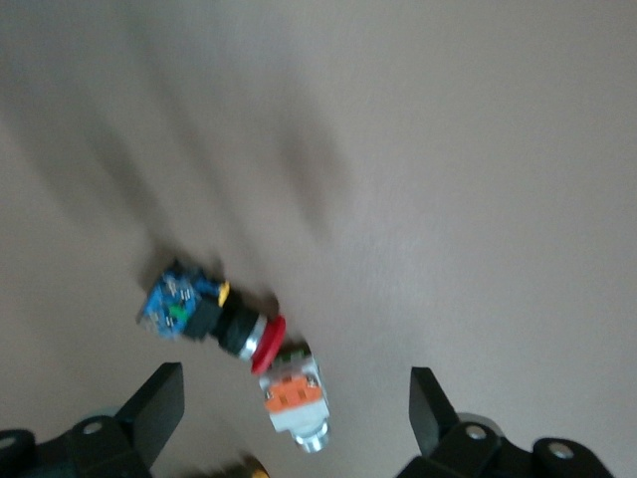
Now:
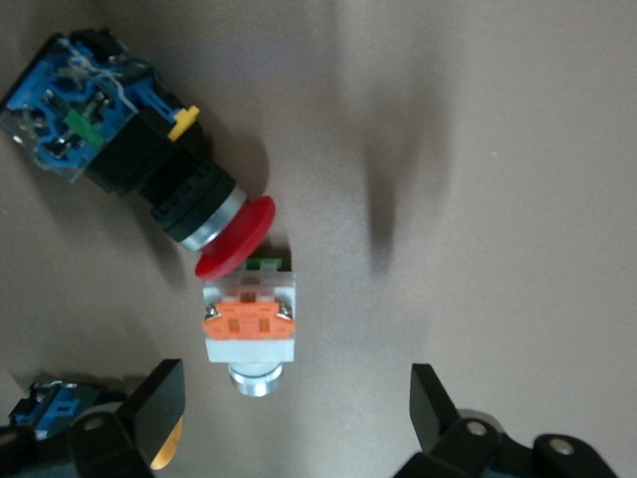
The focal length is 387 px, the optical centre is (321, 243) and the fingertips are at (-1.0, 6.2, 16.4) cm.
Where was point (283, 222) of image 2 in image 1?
[295, 325]
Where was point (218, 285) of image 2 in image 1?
[267, 377]
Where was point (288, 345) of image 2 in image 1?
[322, 404]
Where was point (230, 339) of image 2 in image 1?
[284, 410]
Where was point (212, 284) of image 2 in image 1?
[263, 377]
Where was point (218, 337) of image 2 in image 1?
[276, 411]
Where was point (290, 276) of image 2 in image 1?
[310, 358]
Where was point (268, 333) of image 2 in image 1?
[306, 399]
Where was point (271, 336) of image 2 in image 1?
[308, 400]
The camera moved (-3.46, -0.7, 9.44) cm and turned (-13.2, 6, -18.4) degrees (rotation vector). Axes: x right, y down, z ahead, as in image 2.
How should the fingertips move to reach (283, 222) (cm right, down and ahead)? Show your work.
Match in image 1: (295, 325)
Lens distortion: small
With the camera's turn undone = (295, 325) rotated by (13.2, -6, 18.4) degrees = (245, 218)
Shift in x = 245 - 283 = -38 px
Pixels from centre = 245 - 321 = -76 px
Depth = (focal length · move right - pixels from centre · move ahead) / shift = (387 · (-3.46) - (-76) · 9.44) / (-38) = (-1339.02 - (-717.44)) / (-38) = -621.58 / (-38) = 16.4 cm
Right of the camera = (x - centre x) · depth / focal length = (283 - 321) · 16.4 / 387 = -1.6 cm
Down from the camera = (y - centre y) · depth / focal length = (222 - 243) · 16.4 / 387 = -0.9 cm
From the fingertips = (right, down, depth) - fingertips = (-1.6, -0.9, 16.4) - (-1.0, 6.2, 16.4) = (-0.6, -7.1, 0.0) cm
Between the fingers? no
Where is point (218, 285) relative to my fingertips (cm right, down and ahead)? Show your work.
Match in image 1: (267, 377)
Lens distortion: small
With the camera's turn undone = (267, 377) rotated by (13.2, -6, 18.4) degrees = (204, 257)
Shift in y = 257 - 285 = -28 px
Pixels from centre = 257 - 243 = 14 px
Depth = (focal length · move down - pixels from centre · move ahead) / shift = (387 · (-0.7) - 14 · 9.44) / (-28) = (-270.9 - 132.16) / (-28) = -403.06 / (-28) = 14.4 cm
Right of the camera = (x - centre x) · depth / focal length = (218 - 321) · 14.4 / 387 = -3.8 cm
Down from the camera = (y - centre y) · depth / focal length = (285 - 243) · 14.4 / 387 = 1.6 cm
From the fingertips = (right, down, depth) - fingertips = (-3.8, 1.6, 14.4) - (-1.0, 6.2, 16.4) = (-2.8, -4.6, -2.0) cm
Between the fingers? no
